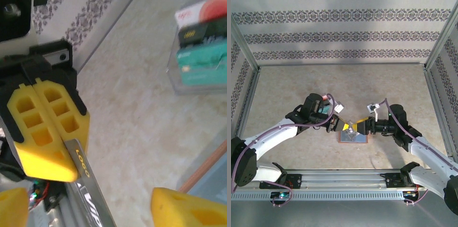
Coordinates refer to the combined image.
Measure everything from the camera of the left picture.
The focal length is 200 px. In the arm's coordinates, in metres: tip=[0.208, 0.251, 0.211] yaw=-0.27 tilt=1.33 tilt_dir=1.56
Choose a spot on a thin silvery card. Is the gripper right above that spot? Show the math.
Thin silvery card: pixel (88, 197)
Spot straight below the gripper: (104, 203)
Error right in the picture ≈ -0.016 m
Error up in the picture ≈ 0.010 m
Picture right, in the arm's axes = (cos(yaw), sin(yaw)) = (cos(-0.27), sin(-0.27)) = (0.964, -0.267)
Picture up, in the arm's axes = (-sin(yaw), cos(yaw)) = (0.267, 0.964)
Move = error right × picture right + error up × picture up = -0.016 × (0.964, -0.267) + 0.010 × (0.267, 0.964) = (-0.013, 0.014) m
Goal = tip + move = (0.208, 0.251) + (-0.013, 0.014) = (0.195, 0.265) m
Length of the move = √((-0.013)² + 0.014²) = 0.019 m
Lined up (within 0.02 m)? 0.019 < 0.02, so yes
